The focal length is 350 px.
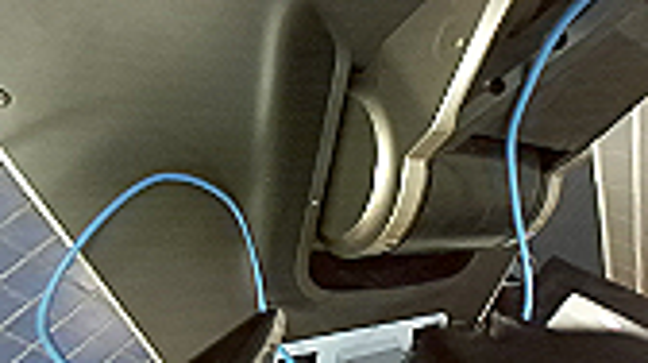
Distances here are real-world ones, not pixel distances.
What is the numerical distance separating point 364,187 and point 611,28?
137 millimetres

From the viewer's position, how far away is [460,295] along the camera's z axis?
409 mm

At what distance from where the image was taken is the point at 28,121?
0.185 metres

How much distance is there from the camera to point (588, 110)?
7.92 inches

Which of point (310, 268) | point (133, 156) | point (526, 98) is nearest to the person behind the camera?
point (526, 98)

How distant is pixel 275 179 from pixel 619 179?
1405 mm

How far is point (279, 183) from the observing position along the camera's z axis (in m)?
0.253

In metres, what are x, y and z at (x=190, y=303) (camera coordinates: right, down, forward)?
(-0.093, 0.082, 0.251)

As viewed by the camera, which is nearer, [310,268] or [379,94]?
[379,94]

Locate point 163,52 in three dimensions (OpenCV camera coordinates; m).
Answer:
(-0.095, -0.085, 0.211)

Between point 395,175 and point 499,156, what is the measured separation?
8.3cm

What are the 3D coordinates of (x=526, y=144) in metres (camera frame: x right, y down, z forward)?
(0.149, -0.033, 0.247)

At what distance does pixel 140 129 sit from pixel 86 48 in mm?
51

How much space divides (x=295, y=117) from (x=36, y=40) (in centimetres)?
14.8

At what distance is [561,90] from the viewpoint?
180 mm

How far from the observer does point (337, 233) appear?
0.237 m

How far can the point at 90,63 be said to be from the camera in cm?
19.4

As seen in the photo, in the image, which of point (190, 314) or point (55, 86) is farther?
point (190, 314)

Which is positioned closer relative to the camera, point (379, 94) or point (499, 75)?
point (499, 75)

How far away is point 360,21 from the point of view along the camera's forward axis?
30.5cm

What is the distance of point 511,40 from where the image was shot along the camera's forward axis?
6.58 inches

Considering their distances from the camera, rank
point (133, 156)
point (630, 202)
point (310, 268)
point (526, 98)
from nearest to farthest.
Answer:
1. point (526, 98)
2. point (133, 156)
3. point (310, 268)
4. point (630, 202)

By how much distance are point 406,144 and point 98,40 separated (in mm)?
184
